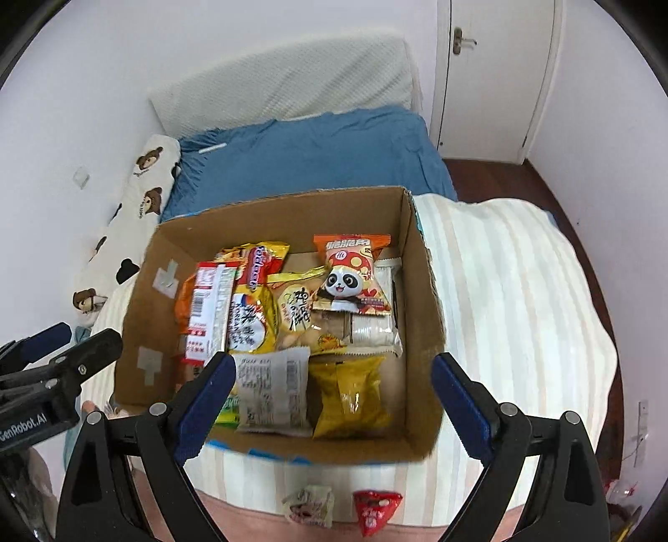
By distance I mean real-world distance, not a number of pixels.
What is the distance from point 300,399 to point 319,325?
0.085m

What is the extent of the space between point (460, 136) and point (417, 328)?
6.439 ft

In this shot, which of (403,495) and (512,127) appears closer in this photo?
(403,495)

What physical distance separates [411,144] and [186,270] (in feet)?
3.990

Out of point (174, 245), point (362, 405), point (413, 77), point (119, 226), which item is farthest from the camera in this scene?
point (413, 77)

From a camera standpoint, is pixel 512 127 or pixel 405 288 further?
pixel 512 127

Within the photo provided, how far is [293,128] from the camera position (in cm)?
132.4

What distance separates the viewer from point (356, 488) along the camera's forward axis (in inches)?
9.02

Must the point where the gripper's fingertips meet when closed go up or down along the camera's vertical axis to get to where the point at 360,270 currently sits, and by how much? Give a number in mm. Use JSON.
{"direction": "up", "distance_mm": 50}

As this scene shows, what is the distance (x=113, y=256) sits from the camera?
30.11 inches

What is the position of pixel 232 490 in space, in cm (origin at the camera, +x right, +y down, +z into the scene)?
(-13.4, 28.2, 24.3)

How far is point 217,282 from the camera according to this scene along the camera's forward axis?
0.320 meters

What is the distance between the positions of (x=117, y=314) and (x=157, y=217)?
2.707 ft

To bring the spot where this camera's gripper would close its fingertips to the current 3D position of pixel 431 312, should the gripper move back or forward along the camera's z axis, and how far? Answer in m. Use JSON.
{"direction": "forward", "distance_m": 0.077}

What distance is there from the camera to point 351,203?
0.283 m

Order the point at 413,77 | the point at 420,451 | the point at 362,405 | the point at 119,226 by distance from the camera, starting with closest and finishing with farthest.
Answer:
1. the point at 420,451
2. the point at 362,405
3. the point at 119,226
4. the point at 413,77

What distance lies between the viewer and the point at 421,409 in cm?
20.5

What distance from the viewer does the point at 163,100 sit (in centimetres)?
106.9

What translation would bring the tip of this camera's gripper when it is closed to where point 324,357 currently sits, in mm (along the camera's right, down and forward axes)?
(-10, 51, 161)

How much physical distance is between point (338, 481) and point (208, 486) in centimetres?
19.0

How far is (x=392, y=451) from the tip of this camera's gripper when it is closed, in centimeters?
14.1

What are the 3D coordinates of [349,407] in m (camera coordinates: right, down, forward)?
(0.018, 0.132, 0.250)

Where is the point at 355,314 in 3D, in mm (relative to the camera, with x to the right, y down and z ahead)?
(27, 36, 289)

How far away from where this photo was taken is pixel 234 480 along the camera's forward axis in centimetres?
24.9

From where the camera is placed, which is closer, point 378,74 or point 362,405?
point 362,405

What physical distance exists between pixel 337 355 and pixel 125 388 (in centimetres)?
28.7

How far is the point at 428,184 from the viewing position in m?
0.995
